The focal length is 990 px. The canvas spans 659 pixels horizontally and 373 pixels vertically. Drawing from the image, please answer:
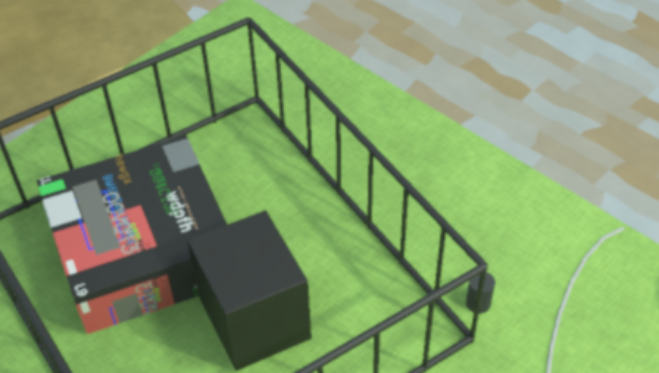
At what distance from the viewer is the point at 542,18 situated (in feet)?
8.093

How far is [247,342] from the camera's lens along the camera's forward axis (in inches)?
28.98

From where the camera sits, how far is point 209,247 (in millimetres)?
736

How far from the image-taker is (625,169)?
2.129 m

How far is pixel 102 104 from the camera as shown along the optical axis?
0.954 metres

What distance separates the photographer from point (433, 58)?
2376 millimetres

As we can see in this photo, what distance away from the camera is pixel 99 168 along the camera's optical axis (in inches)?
32.72

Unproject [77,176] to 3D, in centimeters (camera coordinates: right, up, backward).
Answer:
(-20.9, 0.8, -82.5)

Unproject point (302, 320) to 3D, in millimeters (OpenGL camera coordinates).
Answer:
(-21, -103, -750)

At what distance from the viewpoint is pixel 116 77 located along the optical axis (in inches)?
32.70

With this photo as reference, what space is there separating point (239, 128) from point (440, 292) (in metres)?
0.325

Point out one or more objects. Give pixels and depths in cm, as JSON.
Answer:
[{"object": "box", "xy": [130, 229], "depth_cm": 78.7}, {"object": "cylinder", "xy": [487, 292], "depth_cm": 76.7}]
